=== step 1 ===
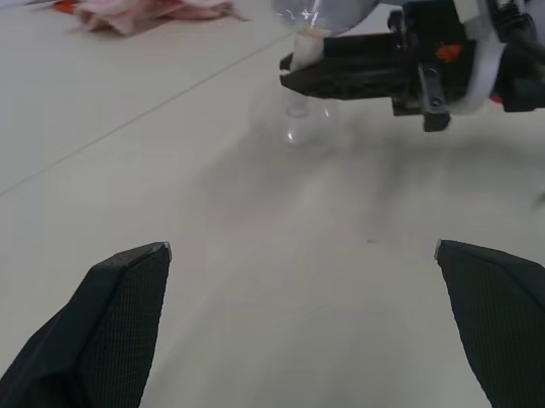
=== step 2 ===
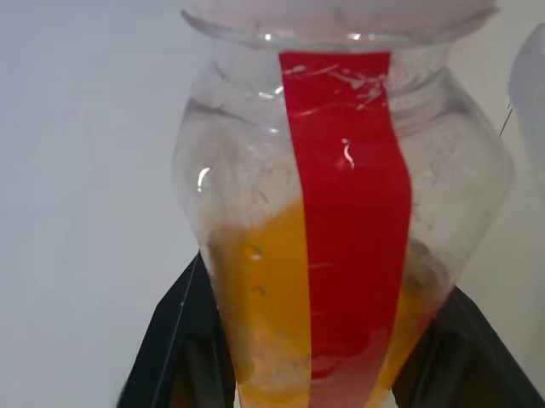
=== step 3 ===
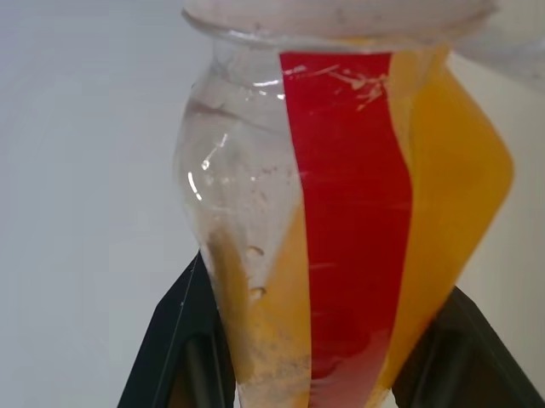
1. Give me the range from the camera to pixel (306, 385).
~6.8 centimetres
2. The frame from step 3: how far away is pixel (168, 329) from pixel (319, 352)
~2.9 centimetres
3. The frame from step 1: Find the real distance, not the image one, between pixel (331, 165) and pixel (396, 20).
~11.2 centimetres
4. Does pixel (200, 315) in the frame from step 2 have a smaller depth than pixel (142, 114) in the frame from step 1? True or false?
True
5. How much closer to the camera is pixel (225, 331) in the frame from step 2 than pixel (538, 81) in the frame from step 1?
17.3 centimetres
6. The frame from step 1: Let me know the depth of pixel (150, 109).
~39.2 centimetres
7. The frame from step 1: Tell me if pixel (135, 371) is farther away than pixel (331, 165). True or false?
False
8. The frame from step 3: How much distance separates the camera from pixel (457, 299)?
~7.0 centimetres
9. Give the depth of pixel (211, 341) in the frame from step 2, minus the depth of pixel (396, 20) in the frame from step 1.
-19.0 centimetres
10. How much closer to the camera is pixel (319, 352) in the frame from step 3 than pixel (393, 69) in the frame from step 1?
18.0 centimetres
